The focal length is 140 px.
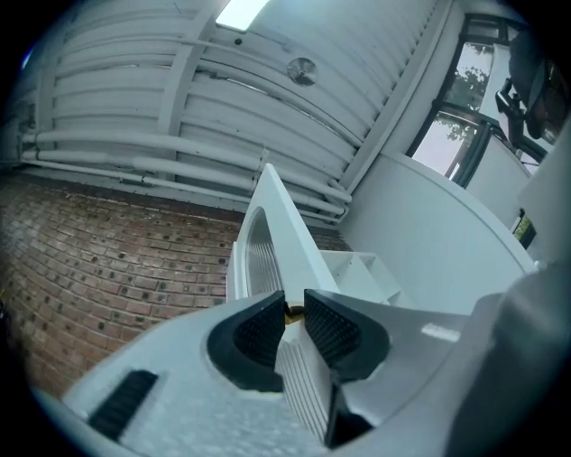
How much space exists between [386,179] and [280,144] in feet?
3.721

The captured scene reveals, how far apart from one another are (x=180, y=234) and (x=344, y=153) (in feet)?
5.632

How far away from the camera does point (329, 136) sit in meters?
1.208

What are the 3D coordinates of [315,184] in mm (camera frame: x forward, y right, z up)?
(1082, 247, 364)

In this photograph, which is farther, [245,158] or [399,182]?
[399,182]

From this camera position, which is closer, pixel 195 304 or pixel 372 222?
pixel 195 304

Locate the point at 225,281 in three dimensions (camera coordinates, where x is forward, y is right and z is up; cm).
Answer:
(63.8, -30.8, -26.9)

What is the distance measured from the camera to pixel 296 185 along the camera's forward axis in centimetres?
145.7

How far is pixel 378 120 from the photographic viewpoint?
1094mm

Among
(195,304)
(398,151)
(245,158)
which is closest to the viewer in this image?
(195,304)

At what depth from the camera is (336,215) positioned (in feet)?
4.909

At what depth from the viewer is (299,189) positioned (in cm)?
149.5

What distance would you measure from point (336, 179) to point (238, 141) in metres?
1.192

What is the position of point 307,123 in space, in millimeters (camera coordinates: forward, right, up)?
(1080, 200, 992)

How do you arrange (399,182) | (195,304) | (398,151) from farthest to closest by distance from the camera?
(398,151), (399,182), (195,304)

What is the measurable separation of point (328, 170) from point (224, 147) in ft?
3.727

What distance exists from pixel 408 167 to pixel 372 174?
16.20 inches

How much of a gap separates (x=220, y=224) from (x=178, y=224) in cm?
28.5

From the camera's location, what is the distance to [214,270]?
2.151 feet

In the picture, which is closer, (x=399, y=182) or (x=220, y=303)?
(x=220, y=303)

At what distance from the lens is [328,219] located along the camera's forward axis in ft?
4.703

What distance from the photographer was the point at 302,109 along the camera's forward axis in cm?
98.7

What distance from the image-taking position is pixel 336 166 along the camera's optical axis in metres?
1.465
